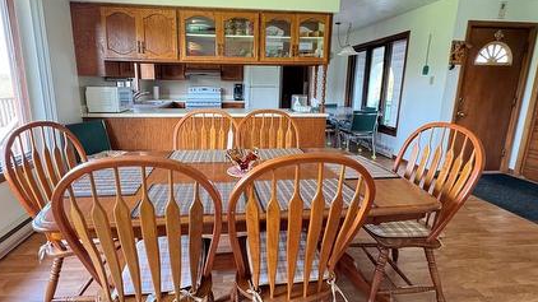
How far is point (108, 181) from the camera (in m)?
1.246
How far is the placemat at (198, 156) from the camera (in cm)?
166.7
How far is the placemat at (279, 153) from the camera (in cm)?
175.5
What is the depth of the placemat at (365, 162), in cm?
144.1
